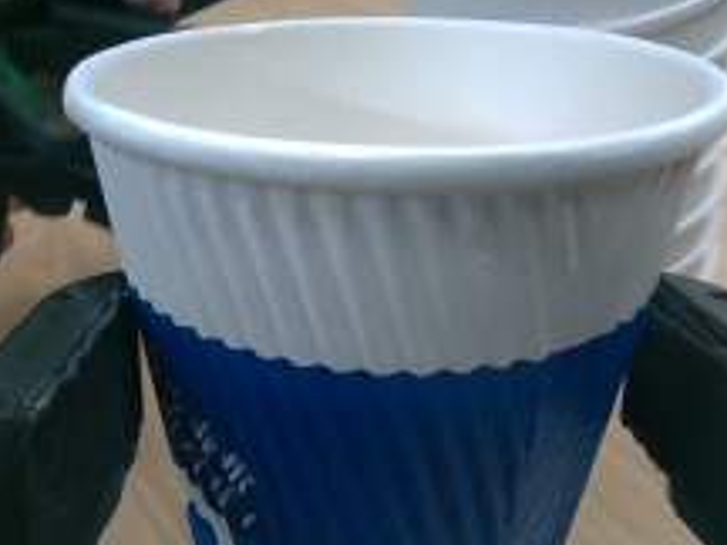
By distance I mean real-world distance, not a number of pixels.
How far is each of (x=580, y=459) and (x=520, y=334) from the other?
0.89 inches

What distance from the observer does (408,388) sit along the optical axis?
6.8 centimetres

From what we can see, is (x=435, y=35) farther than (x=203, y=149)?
Yes

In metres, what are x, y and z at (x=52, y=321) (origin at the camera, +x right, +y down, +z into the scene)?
(-0.035, 0.006, 0.081)

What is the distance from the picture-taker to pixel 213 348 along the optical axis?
72 millimetres

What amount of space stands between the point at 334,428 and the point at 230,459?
0.046 ft

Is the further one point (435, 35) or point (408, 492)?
point (435, 35)

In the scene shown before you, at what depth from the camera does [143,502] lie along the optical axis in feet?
0.692

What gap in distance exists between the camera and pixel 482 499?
7.5cm

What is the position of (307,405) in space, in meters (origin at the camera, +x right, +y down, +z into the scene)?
(-0.005, 0.013, 0.070)

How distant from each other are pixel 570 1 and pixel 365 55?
5.9 cm

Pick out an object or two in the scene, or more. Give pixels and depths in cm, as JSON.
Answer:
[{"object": "single ribbed paper cup", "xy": [382, 378], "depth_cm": 6.7}]

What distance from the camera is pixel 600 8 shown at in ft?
0.489

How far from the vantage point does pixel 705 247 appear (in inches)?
8.04

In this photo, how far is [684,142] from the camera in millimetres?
65

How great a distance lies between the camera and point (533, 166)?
0.195ft

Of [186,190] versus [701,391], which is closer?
[186,190]

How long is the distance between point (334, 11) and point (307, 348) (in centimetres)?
45.5
